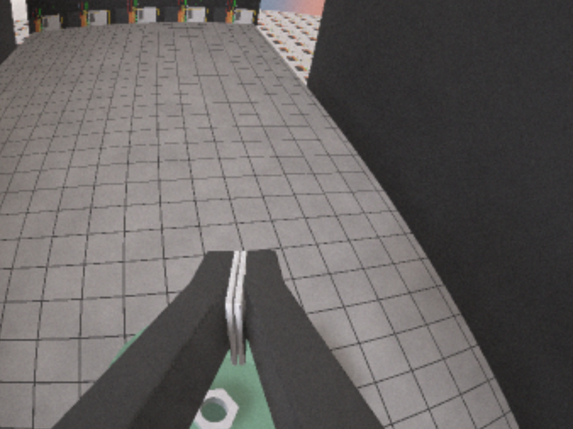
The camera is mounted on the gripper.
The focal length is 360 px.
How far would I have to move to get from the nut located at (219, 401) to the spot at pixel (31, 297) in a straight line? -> 20.5 cm
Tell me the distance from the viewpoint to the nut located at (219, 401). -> 24.6 cm
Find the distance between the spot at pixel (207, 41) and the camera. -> 85.5 cm
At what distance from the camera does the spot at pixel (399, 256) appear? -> 41.5 cm
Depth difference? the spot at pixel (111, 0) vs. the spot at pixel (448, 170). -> 17.6 cm
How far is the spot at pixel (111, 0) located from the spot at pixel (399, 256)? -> 103.7 cm
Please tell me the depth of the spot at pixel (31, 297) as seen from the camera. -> 27.9 cm
